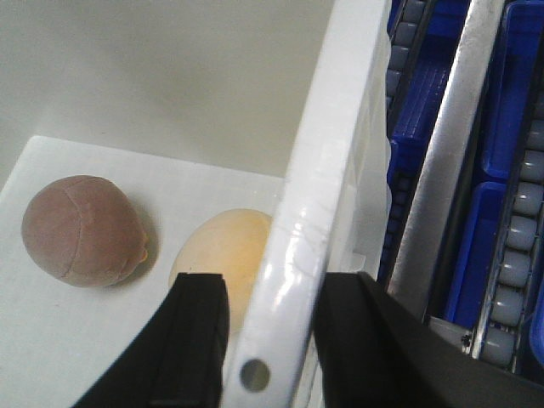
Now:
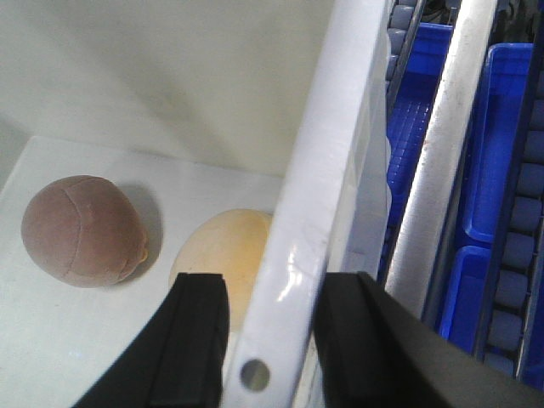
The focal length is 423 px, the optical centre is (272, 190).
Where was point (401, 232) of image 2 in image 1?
[429, 153]
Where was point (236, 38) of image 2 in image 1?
out of view
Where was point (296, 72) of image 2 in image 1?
out of view
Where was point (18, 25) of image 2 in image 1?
out of view
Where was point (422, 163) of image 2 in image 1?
[447, 96]
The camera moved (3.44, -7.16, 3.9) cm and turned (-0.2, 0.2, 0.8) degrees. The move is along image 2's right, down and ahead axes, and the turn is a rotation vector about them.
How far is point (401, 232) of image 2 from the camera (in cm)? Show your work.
In image 1: (429, 153)
Lens distortion: small
Corrected for the turn = (429, 153) rotated by (0.2, -0.2, -0.8) degrees = (427, 149)
Parallax in y = 149 - 232 = -83 px
Pixels from centre = 149 - 190 = -41 px
Depth = (focal length · move down - pixels from centre · move ahead) / parallax = (423 · (-7.16) - (-41) · 3.9) / (-83) = (-3028.68 - (-159.9)) / (-83) = -2868.78 / (-83) = 34.6 cm
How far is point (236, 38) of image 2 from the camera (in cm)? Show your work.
In image 1: out of view, so can't triangulate
Depth by eye ≈ 20.1 cm
